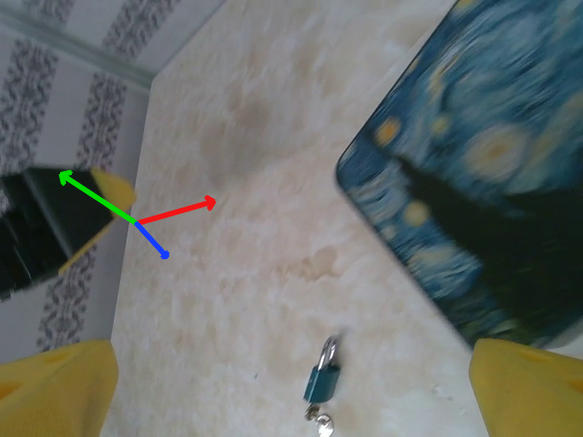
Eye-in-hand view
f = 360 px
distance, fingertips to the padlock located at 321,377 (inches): 7
